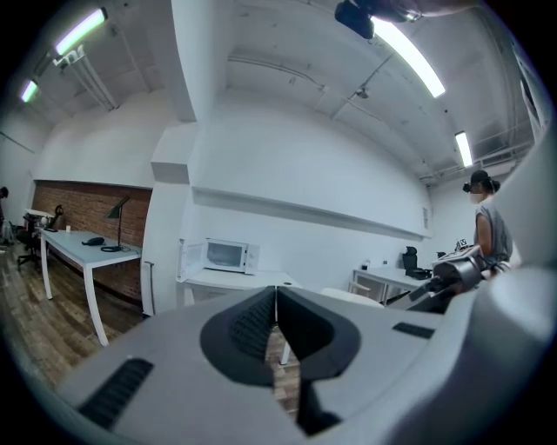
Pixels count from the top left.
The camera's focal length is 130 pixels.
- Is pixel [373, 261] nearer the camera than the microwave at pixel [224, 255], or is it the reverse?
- the microwave at pixel [224, 255]
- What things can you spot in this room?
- I can see white tables, a microwave, a desk lamp, ceiling lights, a brick wall section, a person in a cap and the gripper's dark fingers.
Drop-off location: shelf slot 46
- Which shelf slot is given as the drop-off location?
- Slot 46
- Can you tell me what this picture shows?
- It is a wide-angle view from a gripper in a white-walled room with high ceilings, white tables and a person off to the right.
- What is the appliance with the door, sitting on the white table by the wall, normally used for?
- Heating food
